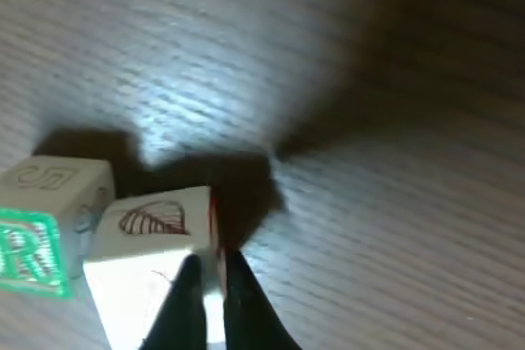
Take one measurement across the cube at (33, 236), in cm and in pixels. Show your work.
Physical size ≈ 3.9 cm
Endpoints: (29, 291), (41, 157)
Apparent size = √((41 − 29)² + (291 − 157)²) = 135 px
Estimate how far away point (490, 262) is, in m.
0.107
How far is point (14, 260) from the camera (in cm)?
11.3
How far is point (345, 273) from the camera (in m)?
0.120
